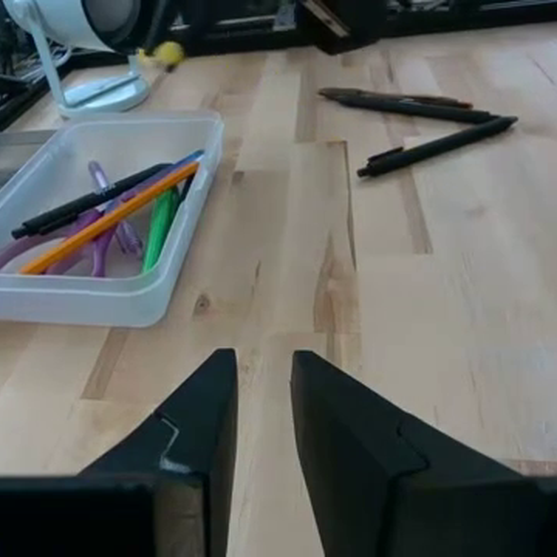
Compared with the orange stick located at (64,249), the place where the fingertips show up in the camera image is lower.
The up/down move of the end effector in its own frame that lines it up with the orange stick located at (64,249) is 1 in down.
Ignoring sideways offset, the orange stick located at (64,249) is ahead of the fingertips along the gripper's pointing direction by 7 in.
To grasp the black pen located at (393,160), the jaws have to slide right.
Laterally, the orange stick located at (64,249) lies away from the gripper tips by 4 in to the left.
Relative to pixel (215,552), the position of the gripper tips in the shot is higher.
